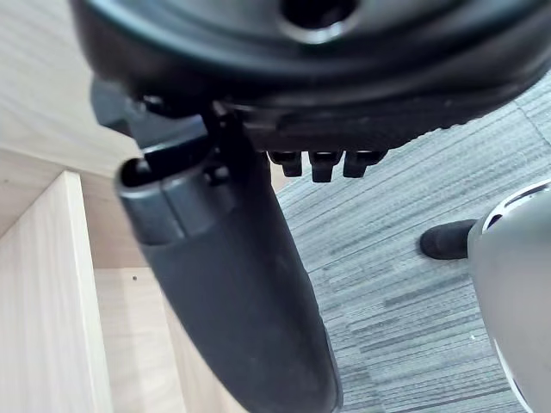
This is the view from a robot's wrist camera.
What's the camera's distance to the spot at pixel (x=460, y=399) (mm)? Leave out the unit.
474
What's the camera's distance to the spot at pixel (x=33, y=231) (mm)? Leave out the unit.
336
What's the camera's distance to the spot at pixel (x=405, y=372) (mm)? Leave out the unit.
520
What's the camera's distance to the spot at pixel (x=137, y=238) (mm)? Leave out the unit.
51
What's the camera's distance to the spot at pixel (x=42, y=59) (mm)? Leave out the unit.
223
What's the camera's distance to the spot at pixel (x=66, y=330) (mm)? Leave out the unit.
280
